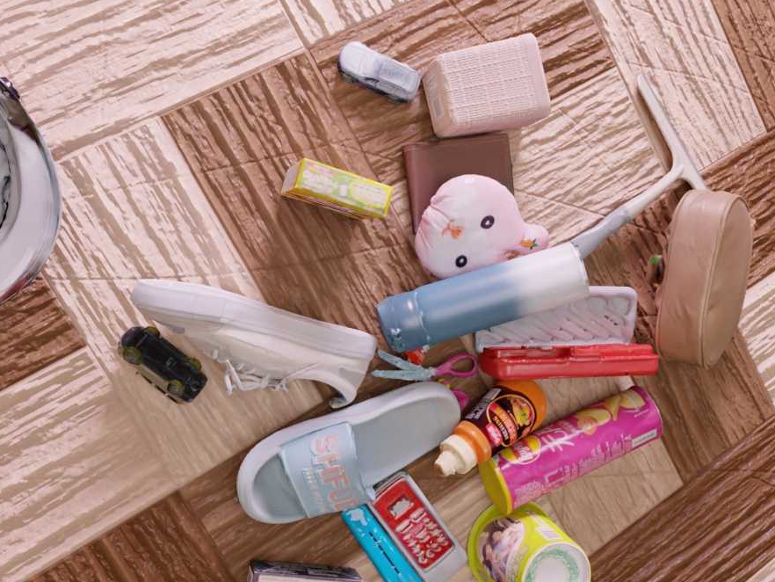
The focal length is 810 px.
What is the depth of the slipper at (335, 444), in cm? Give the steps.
Edges: (236, 493), (461, 414)
True span across the view ≈ 24.4 cm
Span in the image = √((461 - 236)² + (493 - 414)²) = 238 px
Distance = focal length × true span / span in the image = 810 × 24.4 / 238 = 83.0 cm
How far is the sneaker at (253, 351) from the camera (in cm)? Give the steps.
Edges: (132, 303), (367, 373)
True span across the view ≈ 24.2 cm
Span in the image = √((367 - 132)² + (373 - 303)²) = 245 px
Distance = focal length × true span / span in the image = 810 × 24.2 / 245 = 80.0 cm
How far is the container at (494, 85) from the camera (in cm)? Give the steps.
Edges: (427, 105), (545, 76)
True span across the view ≈ 13.2 cm
Span in the image = √((545 - 427)² + (105 - 76)²) = 122 px
Distance = focal length × true span / span in the image = 810 × 13.2 / 122 = 87.6 cm
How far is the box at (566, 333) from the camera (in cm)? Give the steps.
Edges: (479, 361), (657, 355)
True span across the view ≈ 20.1 cm
Span in the image = √((657 - 479)² + (361 - 355)²) = 178 px
Distance = focal length × true span / span in the image = 810 × 20.1 / 178 = 91.5 cm
